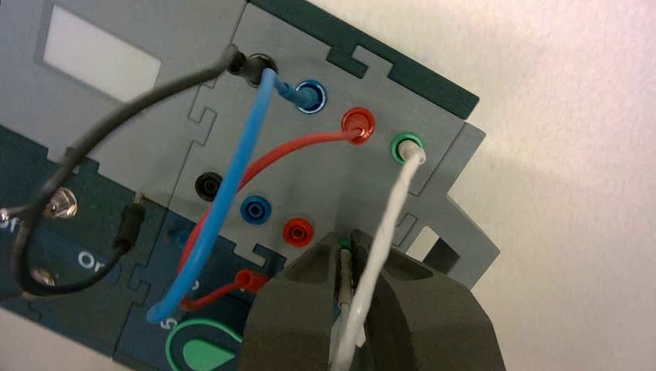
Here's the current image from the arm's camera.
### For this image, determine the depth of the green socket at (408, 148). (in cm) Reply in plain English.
Measured from the camera, the green socket at (408, 148) is 13.5 cm away.

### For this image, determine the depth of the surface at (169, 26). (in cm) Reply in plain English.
Measured from the camera, the surface at (169, 26) is 13.5 cm away.

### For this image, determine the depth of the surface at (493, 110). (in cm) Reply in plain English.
Measured from the camera, the surface at (493, 110) is 14.2 cm away.

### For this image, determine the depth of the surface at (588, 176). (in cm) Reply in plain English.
Measured from the camera, the surface at (588, 176) is 14.5 cm away.

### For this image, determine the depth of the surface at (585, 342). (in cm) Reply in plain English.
Measured from the camera, the surface at (585, 342) is 16.9 cm away.

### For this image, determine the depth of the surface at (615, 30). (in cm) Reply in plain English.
Measured from the camera, the surface at (615, 30) is 12.9 cm away.

